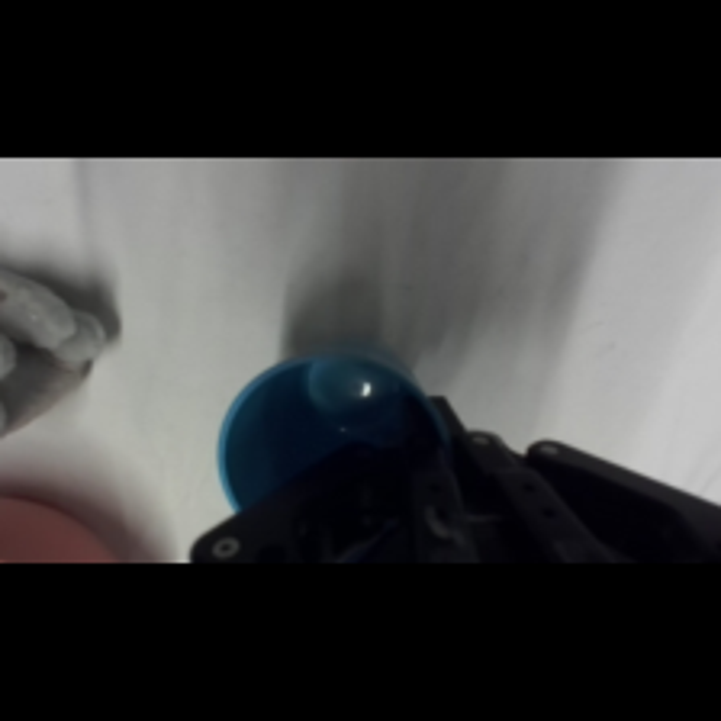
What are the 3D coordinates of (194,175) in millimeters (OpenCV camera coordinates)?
(-77, -88, 180)

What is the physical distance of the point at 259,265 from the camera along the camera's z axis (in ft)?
0.636

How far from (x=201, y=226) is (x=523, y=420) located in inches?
7.93

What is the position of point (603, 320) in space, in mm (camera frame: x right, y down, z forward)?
(131, -25, 211)

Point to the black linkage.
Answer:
[468,506]

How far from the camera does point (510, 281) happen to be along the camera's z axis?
0.202 m

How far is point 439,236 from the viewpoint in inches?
7.63

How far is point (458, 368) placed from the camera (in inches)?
8.47

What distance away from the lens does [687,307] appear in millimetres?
211

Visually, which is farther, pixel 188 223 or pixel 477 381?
pixel 477 381

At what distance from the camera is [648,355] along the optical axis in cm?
21.9

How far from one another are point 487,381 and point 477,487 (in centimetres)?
12.4

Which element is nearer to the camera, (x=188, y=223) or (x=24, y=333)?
(x=24, y=333)

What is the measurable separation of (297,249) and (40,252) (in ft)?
0.405

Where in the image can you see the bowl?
[56, 529]

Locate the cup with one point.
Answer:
(313,426)

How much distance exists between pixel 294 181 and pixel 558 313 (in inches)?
5.96

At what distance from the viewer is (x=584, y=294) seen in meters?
0.206

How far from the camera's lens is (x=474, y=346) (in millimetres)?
212

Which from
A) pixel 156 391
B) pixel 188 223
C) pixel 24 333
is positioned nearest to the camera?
pixel 24 333
